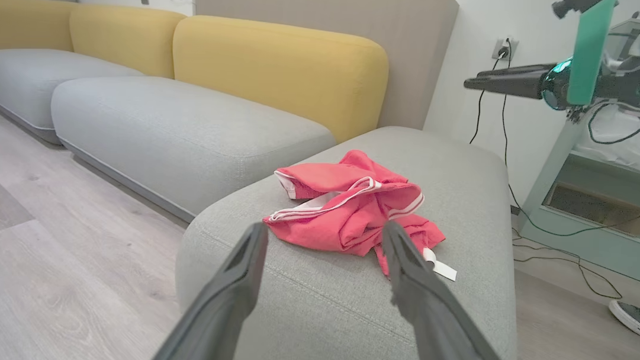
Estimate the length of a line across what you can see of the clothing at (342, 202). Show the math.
True size ≈ 28.9 cm
Opposite edges: (280, 181), (444, 237)
Size in the image = √((444 - 280)² + (237 - 181)²) = 173 px
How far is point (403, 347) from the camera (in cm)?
35.4
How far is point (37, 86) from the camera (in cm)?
118.3
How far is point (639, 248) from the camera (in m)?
1.08
